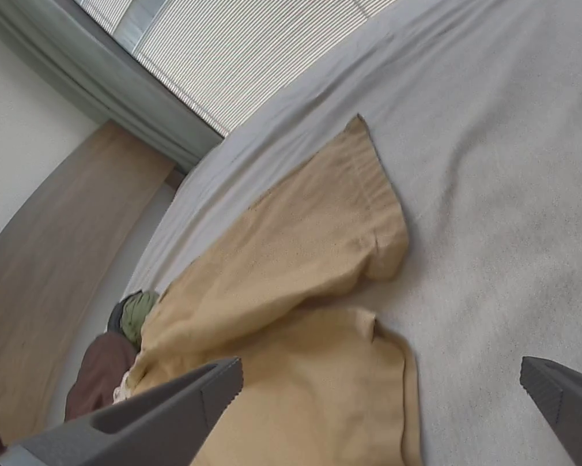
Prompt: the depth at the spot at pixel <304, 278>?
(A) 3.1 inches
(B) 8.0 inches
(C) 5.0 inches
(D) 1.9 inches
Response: (B) 8.0 inches

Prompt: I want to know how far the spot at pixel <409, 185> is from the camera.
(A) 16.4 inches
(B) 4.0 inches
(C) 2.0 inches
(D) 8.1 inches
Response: (D) 8.1 inches

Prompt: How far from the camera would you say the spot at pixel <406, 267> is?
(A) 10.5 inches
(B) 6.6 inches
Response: (B) 6.6 inches

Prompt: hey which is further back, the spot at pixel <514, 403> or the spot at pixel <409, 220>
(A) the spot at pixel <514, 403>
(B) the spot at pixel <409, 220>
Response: (B) the spot at pixel <409, 220>

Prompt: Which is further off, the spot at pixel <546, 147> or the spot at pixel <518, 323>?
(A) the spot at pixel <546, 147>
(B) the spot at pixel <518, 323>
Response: (A) the spot at pixel <546, 147>

